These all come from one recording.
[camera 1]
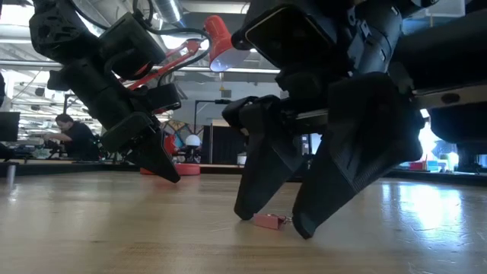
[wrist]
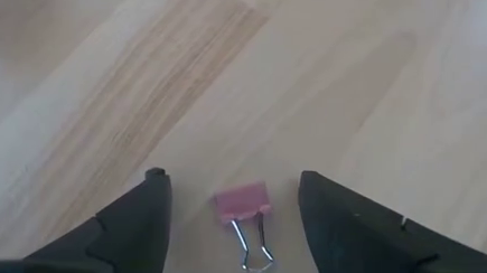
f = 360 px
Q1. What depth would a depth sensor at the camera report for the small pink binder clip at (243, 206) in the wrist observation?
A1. It's about 10.9 centimetres away.

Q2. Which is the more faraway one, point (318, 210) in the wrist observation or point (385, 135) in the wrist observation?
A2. Point (385, 135) in the wrist observation is farther.

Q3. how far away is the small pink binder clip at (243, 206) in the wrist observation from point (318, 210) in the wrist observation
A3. They're about 2.4 centimetres apart.

